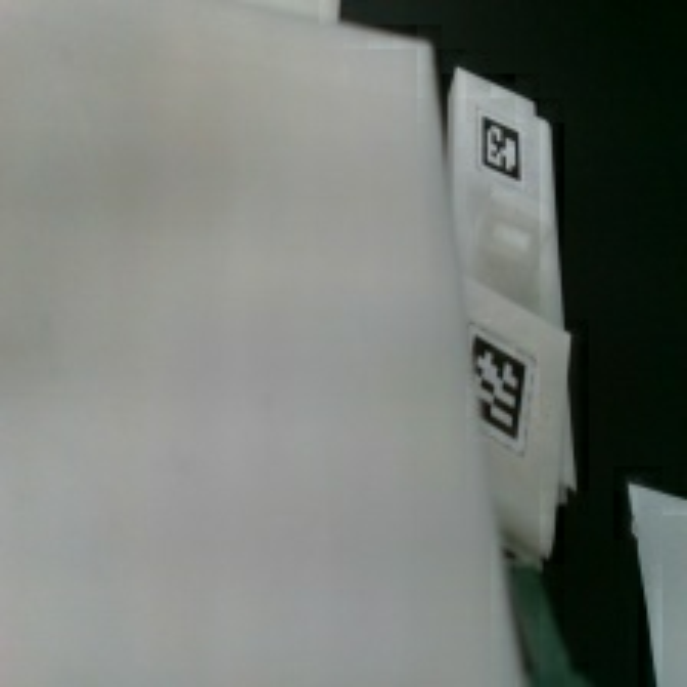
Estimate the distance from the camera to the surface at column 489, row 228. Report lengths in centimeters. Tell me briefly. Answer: Estimated at 22.6 cm.
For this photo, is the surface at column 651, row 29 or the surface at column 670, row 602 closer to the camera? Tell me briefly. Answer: Going with the surface at column 670, row 602.
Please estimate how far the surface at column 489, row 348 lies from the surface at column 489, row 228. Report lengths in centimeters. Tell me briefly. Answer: Approximately 4.8 cm.
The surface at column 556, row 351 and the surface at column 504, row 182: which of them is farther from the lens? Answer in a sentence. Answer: The surface at column 504, row 182 is the more distant one.
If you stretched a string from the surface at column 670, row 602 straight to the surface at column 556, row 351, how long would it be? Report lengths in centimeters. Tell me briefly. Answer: Best guess: 8.0 cm.
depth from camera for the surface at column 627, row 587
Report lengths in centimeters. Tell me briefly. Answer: Approximately 20.2 cm.
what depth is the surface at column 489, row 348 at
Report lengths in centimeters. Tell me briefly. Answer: Depth: 19.2 cm.
